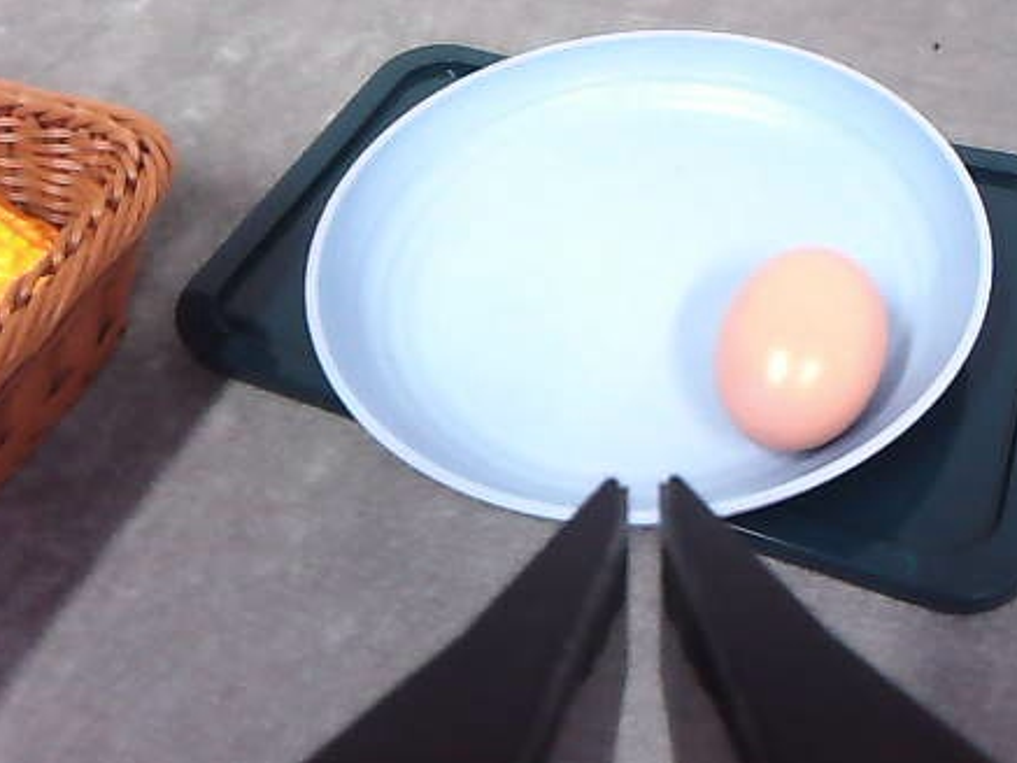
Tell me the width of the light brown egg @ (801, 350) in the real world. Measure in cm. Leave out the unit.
4
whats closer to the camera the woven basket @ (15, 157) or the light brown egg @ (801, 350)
light brown egg
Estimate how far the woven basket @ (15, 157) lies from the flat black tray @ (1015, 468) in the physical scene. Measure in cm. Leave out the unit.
31
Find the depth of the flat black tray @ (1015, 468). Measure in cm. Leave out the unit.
28
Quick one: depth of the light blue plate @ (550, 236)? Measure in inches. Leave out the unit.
14
